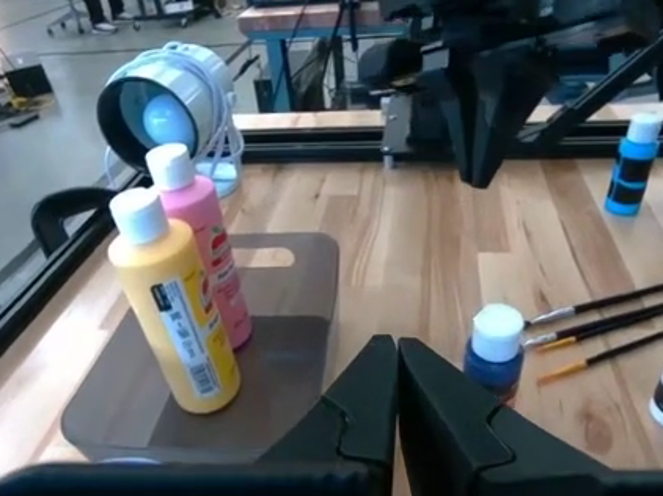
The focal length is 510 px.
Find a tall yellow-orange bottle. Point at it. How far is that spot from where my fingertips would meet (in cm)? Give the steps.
Where the fingertips would meet: pixel (395, 369), depth ≈ 11.0 cm
Tall yellow-orange bottle: pixel (154, 259), depth ≈ 28.4 cm
Ahead = object depth - fingertip depth = 28.4 - 11.0 = 17.4 cm
Right of the fingertips ≈ -11.9 cm
Down from the fingertips ≈ -3.1 cm
Straight-line distance = √(ahead² + right² + down²) = √(17.4² + (-11.9)² + (-3.1)²) = 21.3 cm
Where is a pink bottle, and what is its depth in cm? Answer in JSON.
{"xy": [186, 190], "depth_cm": 33.8}
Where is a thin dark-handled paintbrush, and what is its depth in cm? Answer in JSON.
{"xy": [577, 368], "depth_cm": 37.5}
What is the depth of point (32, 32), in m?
5.11
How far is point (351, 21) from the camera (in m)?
1.58
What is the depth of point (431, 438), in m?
0.07
